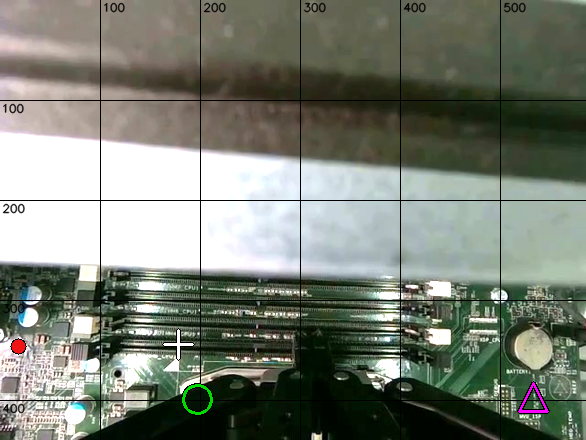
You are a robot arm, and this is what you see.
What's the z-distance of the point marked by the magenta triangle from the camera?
About 179 mm

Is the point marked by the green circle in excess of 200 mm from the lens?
No

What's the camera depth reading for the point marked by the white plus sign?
About 163 mm

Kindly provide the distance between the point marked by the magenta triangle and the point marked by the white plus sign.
About 175 mm

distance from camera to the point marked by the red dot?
About 156 mm

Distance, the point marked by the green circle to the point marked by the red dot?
About 112 mm

